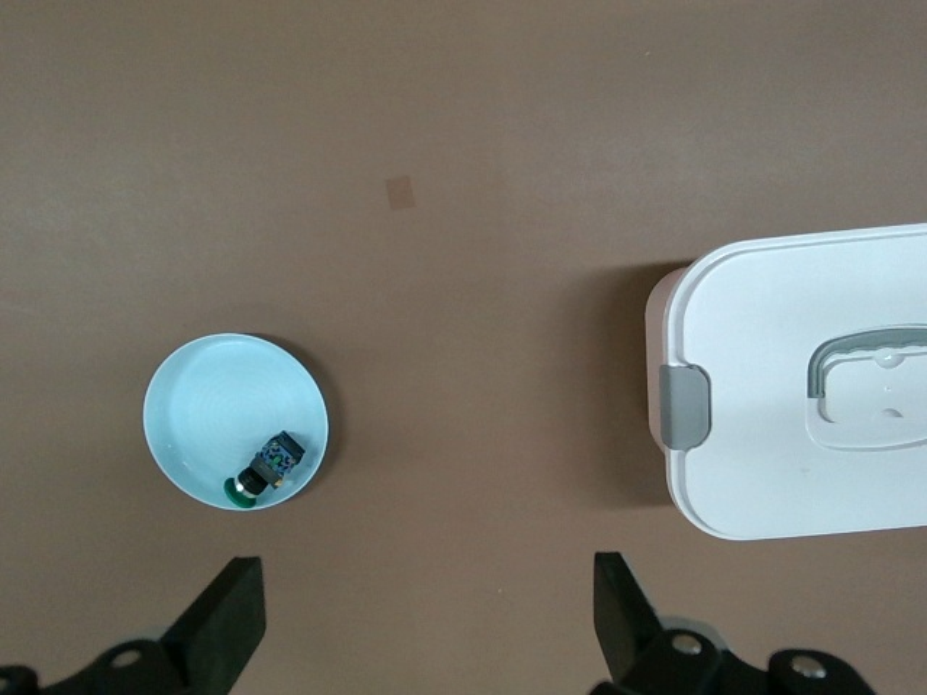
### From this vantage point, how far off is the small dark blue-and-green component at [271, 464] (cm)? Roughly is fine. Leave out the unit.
56

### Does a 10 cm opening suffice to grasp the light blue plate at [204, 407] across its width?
Nope.

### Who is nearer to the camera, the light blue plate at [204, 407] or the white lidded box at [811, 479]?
white lidded box

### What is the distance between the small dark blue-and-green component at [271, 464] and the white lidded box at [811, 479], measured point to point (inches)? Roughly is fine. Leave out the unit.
19

